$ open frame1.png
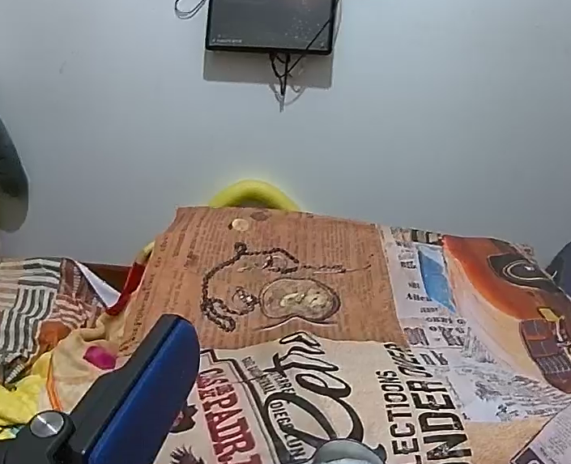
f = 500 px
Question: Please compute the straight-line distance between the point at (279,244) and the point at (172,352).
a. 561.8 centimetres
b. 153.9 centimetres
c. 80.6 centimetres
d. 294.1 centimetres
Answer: c

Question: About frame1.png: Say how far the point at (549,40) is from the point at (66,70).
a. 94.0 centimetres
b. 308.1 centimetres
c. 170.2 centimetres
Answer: c

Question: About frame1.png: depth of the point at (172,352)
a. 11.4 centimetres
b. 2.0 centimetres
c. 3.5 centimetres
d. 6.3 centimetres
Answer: a

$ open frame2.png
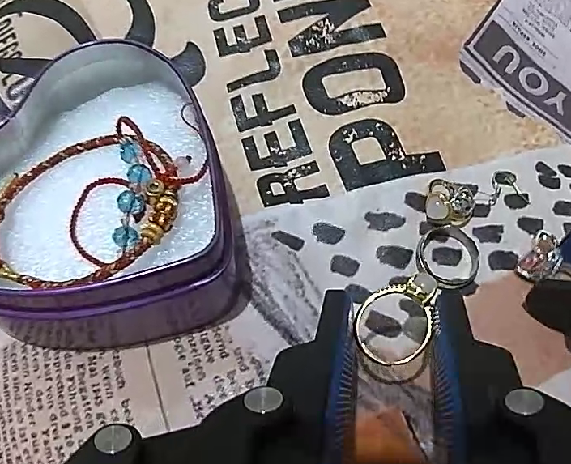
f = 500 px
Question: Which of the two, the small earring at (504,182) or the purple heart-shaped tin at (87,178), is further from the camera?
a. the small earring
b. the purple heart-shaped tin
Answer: a

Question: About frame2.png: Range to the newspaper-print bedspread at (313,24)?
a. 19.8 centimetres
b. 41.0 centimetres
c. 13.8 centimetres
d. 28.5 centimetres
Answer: a

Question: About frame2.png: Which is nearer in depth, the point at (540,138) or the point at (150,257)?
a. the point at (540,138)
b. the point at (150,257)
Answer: b

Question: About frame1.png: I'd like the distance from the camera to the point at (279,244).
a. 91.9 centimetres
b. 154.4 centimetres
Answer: a

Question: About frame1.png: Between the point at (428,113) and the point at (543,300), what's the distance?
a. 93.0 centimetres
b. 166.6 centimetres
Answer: a

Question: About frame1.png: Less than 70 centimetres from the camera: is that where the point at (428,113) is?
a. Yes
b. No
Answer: b

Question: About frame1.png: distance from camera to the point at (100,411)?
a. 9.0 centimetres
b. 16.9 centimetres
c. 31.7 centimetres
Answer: a

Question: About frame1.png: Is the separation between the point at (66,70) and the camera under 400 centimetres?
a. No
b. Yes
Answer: b

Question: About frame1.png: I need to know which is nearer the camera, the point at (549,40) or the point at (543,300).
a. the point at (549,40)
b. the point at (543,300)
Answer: b

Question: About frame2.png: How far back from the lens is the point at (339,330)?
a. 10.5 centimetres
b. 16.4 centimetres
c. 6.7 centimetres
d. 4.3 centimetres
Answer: a

